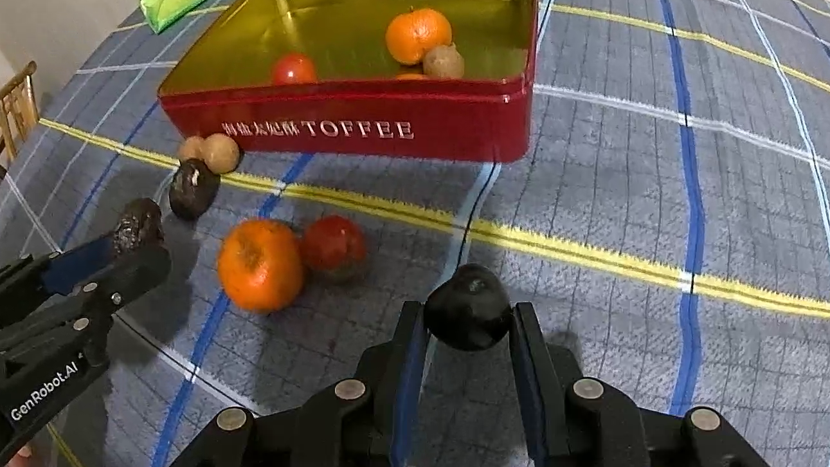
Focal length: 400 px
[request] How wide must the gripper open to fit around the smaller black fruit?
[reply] Approx. 2.5 centimetres
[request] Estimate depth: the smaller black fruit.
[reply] Approx. 11.1 centimetres
